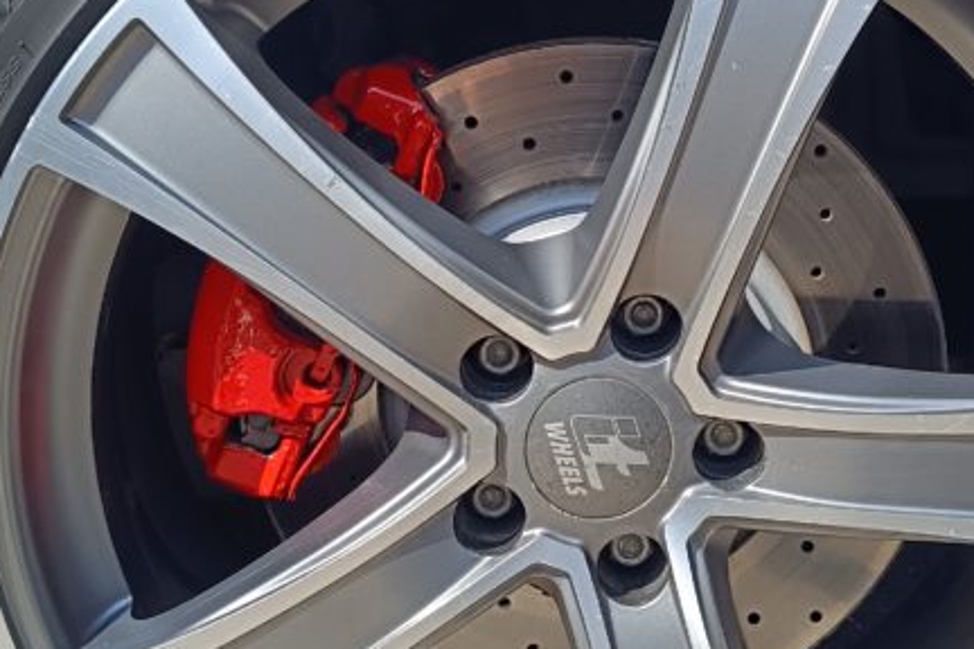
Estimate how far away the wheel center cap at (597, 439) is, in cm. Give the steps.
Opposite edges: (524, 447), (671, 447)
Physical size ≈ 6.2 cm
Apparent size = 671 - 524 = 147 px
Focal length ≈ 1250 px
Depth = focal length × physical size / apparent size = 1250 × 6.2 / 147 = 52.7 cm
